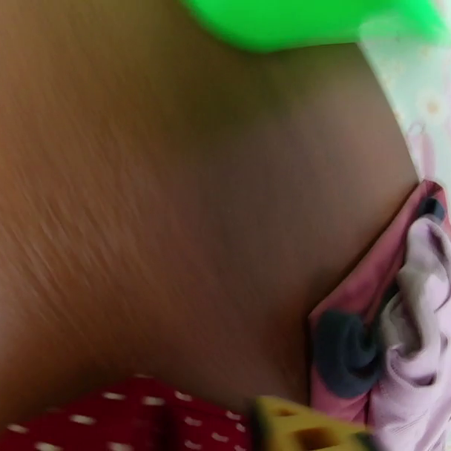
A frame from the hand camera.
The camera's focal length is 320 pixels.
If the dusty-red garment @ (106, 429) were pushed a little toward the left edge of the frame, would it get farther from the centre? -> Yes.
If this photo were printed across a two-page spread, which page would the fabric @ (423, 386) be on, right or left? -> Right.
